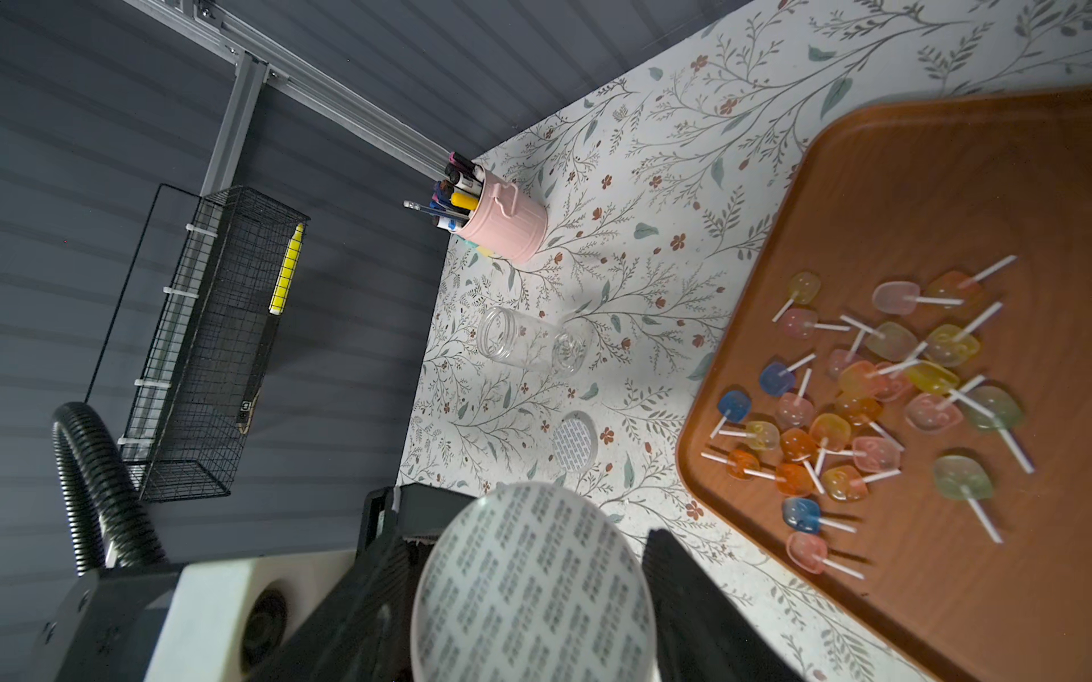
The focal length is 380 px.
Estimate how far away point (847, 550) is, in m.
0.246
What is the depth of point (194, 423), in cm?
57.0
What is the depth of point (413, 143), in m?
0.760
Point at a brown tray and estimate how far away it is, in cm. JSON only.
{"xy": [930, 188], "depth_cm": 25.3}
